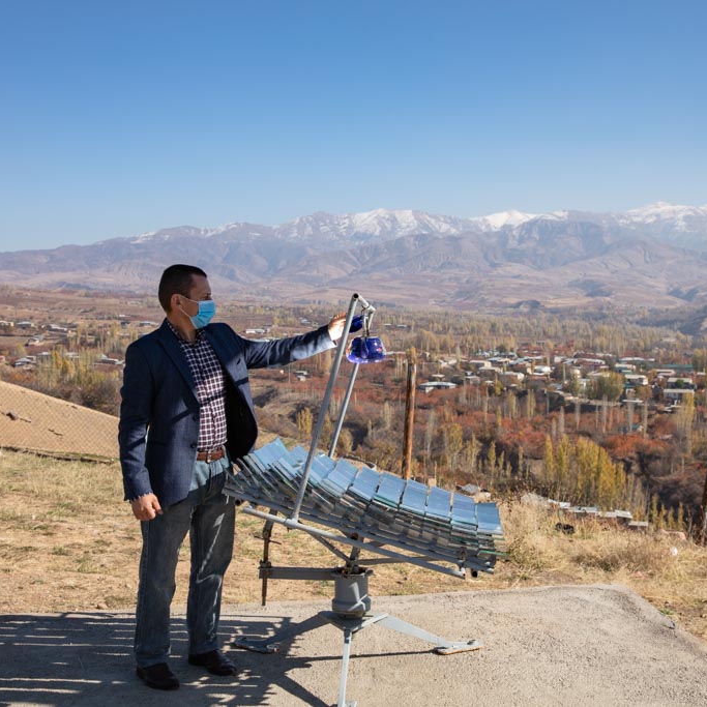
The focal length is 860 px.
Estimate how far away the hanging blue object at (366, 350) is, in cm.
411.7
